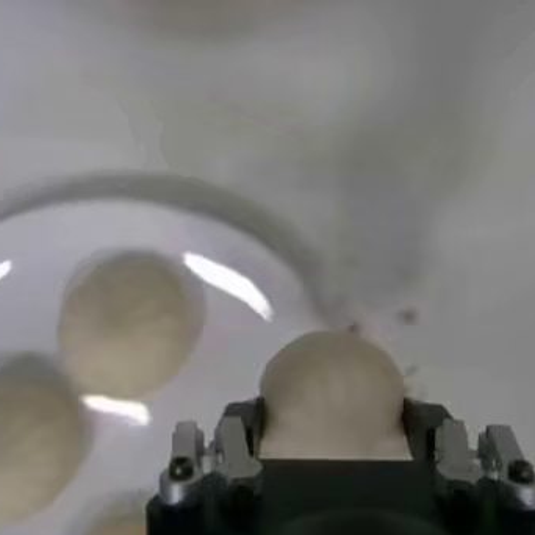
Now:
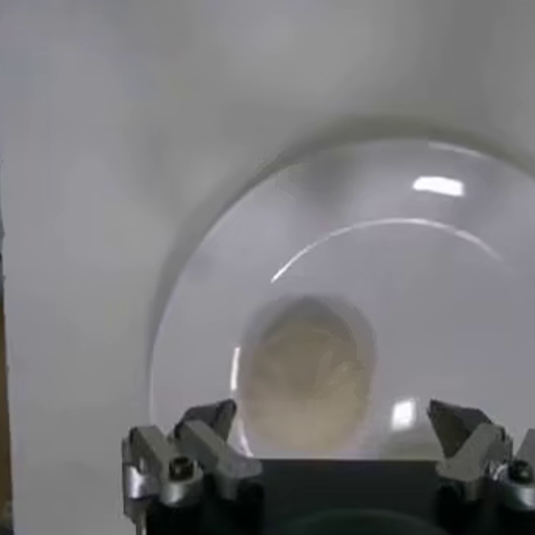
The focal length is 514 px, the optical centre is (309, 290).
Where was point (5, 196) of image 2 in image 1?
out of view
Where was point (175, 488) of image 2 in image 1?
on the gripper
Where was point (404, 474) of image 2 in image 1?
on the gripper
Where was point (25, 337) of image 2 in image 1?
out of view
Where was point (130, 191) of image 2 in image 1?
out of view
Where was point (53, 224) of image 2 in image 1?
out of view
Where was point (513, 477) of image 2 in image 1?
on the gripper
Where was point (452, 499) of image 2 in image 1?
on the gripper
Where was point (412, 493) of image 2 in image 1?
on the gripper
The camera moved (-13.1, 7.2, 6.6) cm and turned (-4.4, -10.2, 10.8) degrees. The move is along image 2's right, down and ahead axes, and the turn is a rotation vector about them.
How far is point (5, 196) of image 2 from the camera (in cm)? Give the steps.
Match in image 1: out of view, so can't triangulate
Depth ≈ 32.6 cm
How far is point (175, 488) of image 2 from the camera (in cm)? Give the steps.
Match in image 1: it moves with the camera, so can't triangulate
Depth ≈ 14.1 cm
